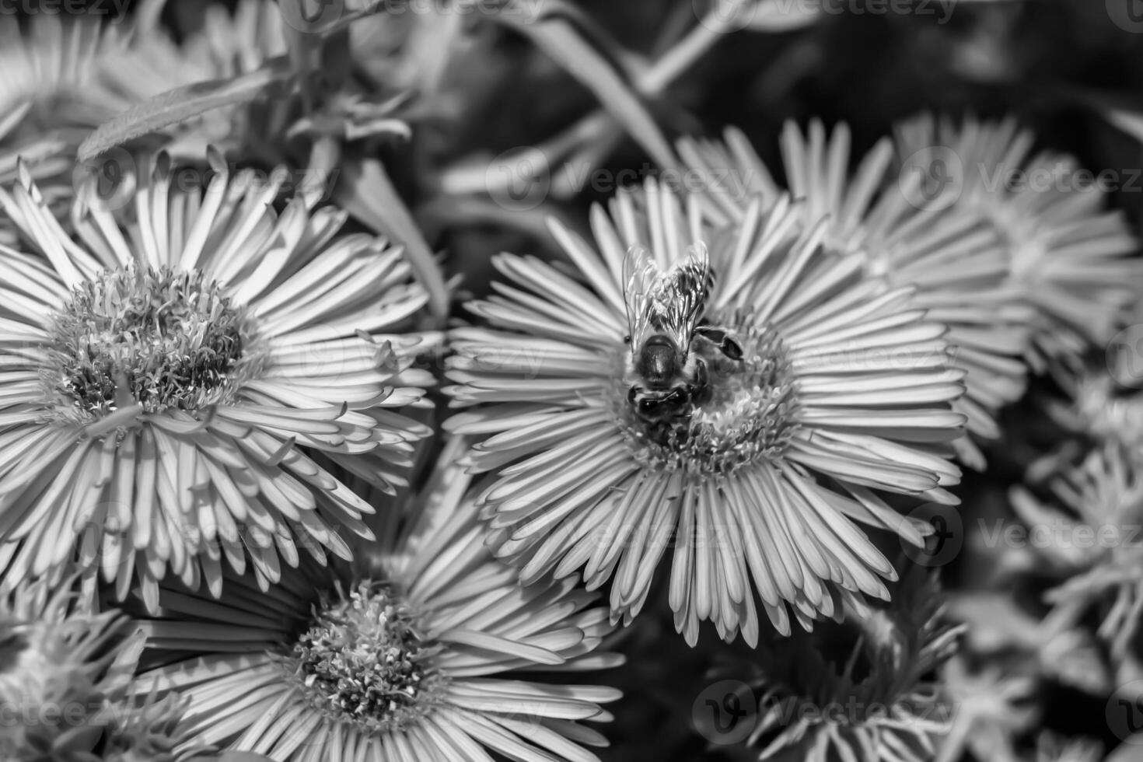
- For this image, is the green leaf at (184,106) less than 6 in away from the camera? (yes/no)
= yes
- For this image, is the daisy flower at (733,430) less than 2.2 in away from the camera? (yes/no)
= no
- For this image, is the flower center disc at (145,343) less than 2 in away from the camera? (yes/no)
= no
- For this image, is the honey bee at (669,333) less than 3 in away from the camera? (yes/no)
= no
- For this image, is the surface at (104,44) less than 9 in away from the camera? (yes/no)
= yes
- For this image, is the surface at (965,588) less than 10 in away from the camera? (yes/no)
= yes
